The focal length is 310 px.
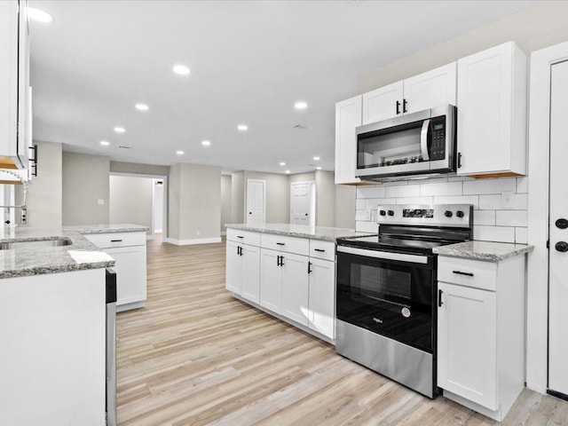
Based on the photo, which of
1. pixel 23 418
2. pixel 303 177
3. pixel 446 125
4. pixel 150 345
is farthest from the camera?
pixel 303 177

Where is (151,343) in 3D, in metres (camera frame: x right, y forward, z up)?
(-1.11, 2.61, -1.09)

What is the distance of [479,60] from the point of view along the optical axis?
78.9 inches

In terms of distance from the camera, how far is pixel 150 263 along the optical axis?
617 centimetres

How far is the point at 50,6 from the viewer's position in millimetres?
2129

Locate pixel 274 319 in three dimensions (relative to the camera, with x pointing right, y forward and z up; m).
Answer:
(-0.09, 3.17, -1.09)

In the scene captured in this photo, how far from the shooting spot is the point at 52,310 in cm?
125

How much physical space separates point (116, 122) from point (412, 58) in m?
4.42

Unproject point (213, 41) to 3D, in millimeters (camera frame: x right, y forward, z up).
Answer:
(-579, 2559, 1410)

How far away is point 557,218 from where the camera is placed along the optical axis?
1909mm

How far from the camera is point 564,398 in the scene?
1.88 metres

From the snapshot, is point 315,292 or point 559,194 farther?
point 315,292

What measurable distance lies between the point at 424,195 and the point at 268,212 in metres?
9.25

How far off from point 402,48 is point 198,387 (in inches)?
118

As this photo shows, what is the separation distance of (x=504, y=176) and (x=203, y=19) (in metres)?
2.36

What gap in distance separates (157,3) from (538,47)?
2.52 metres

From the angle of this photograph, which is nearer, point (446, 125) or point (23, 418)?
point (23, 418)

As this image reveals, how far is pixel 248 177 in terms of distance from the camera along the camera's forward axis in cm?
1088

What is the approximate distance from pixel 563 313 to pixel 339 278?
1.37m

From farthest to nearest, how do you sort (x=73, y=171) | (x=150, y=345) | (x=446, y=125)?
(x=73, y=171)
(x=150, y=345)
(x=446, y=125)

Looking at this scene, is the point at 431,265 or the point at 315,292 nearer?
the point at 431,265

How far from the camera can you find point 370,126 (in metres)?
2.51

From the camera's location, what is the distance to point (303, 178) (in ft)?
38.3
